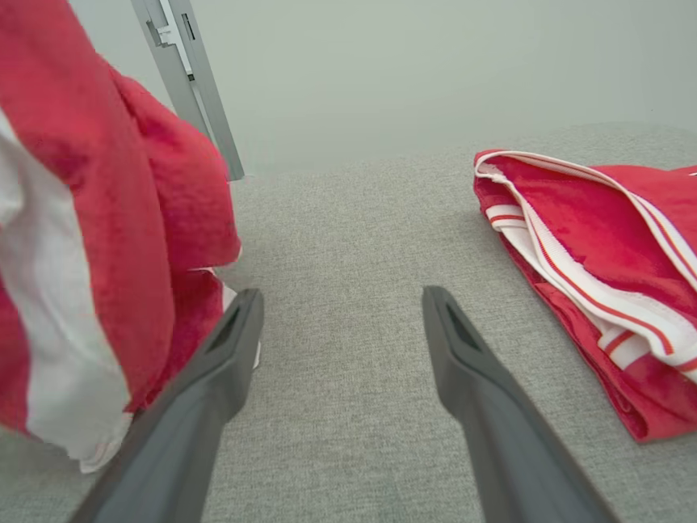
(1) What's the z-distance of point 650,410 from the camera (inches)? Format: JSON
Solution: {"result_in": 6.3}
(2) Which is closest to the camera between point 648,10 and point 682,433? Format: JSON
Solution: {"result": "point 682,433"}
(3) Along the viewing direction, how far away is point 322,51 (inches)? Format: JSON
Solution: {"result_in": 24.4}
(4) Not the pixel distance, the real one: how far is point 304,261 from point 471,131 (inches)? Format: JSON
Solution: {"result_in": 21.8}
